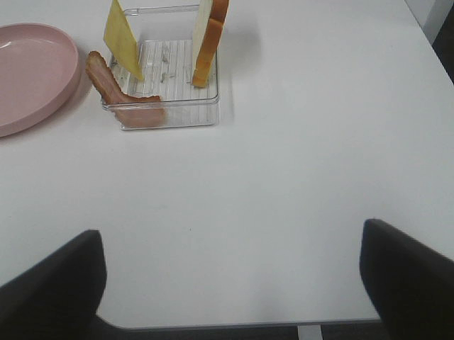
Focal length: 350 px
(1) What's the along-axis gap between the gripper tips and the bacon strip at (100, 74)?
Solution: 300 mm in the pointing direction.
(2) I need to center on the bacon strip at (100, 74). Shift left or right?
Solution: Left for the bacon strip at (100, 74).
